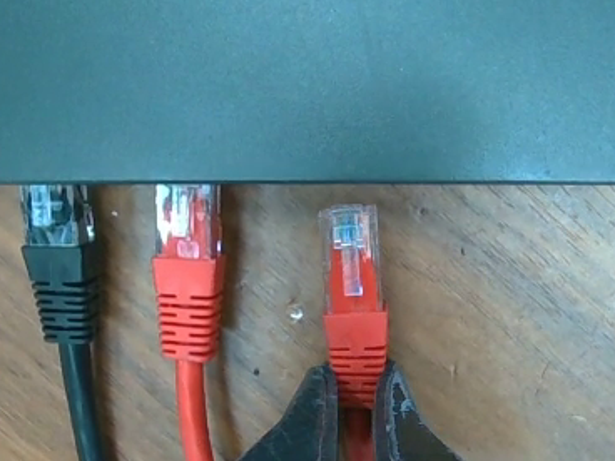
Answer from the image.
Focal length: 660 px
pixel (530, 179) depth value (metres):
0.116
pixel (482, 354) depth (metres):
0.145
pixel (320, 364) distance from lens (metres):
0.143
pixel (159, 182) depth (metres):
0.127
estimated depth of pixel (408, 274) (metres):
0.146
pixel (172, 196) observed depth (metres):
0.133
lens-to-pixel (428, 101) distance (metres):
0.117
